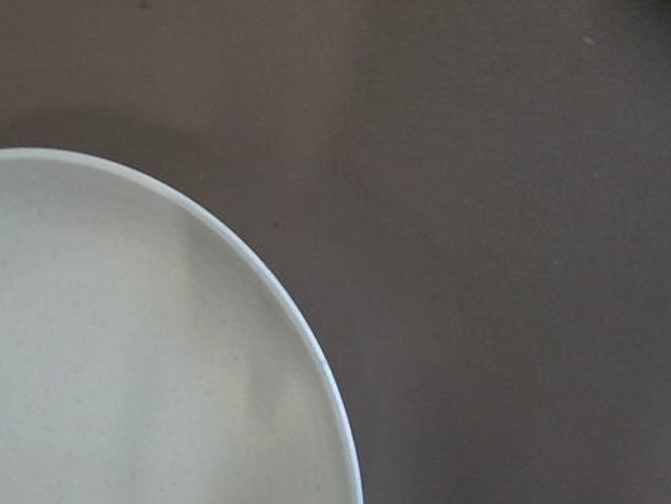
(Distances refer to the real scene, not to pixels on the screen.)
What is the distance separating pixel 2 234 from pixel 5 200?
1.4cm

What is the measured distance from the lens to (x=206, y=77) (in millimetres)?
212

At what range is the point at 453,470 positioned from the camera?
8.12 inches

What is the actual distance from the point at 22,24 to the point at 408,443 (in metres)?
0.184

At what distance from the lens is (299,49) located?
20.6cm

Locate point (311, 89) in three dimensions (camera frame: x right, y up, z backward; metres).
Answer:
(-0.007, 0.049, -0.207)

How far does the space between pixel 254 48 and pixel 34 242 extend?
0.096m

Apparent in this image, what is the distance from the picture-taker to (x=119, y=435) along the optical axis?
22.2 cm

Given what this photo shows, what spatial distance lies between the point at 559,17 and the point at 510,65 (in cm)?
1.8

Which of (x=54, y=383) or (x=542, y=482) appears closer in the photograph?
(x=542, y=482)

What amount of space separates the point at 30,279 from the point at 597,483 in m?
0.187

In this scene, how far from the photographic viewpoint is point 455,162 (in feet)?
0.658

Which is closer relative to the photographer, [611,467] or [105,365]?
[611,467]

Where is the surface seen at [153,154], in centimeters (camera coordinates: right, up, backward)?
(-5.9, 3.1, -21.7)

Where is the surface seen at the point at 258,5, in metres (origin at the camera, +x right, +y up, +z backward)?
(-0.024, 0.076, -0.208)

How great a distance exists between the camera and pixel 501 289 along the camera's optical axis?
200 millimetres

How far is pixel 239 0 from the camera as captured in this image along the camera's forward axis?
0.209 metres

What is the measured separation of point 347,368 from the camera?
0.210m

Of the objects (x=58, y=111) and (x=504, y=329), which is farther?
(x=58, y=111)

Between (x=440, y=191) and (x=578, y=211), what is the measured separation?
0.126 feet

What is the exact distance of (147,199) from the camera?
0.201m
